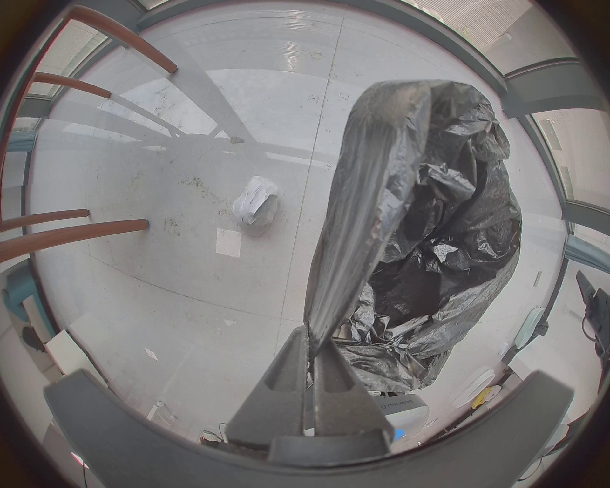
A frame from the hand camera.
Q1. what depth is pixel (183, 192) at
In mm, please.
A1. 313 mm or so.

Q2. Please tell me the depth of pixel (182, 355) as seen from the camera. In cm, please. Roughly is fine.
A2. Roughly 44 cm from the viewpoint.

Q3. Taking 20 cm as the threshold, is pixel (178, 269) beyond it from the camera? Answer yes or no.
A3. Yes

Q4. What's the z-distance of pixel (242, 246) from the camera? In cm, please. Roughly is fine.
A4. 35 cm from the camera.

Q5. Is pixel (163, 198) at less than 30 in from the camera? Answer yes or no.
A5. Yes

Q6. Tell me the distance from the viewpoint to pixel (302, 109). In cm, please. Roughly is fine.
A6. 28 cm from the camera.

